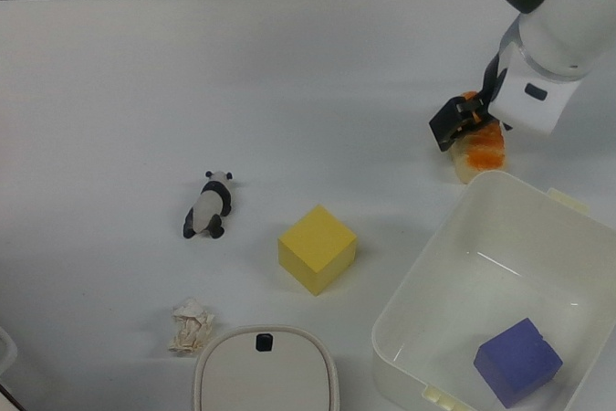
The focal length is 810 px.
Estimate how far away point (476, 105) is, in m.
0.876
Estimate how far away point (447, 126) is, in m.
0.891
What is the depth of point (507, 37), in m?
0.793
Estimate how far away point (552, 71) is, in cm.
76.3
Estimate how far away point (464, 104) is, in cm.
87.1
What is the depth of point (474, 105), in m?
0.875
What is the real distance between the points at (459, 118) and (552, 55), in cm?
14.1
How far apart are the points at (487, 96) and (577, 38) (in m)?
0.156
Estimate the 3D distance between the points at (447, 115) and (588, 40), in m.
0.204
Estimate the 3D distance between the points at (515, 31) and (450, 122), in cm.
13.6
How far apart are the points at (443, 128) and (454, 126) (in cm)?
3.1
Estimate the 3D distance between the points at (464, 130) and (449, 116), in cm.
3.5
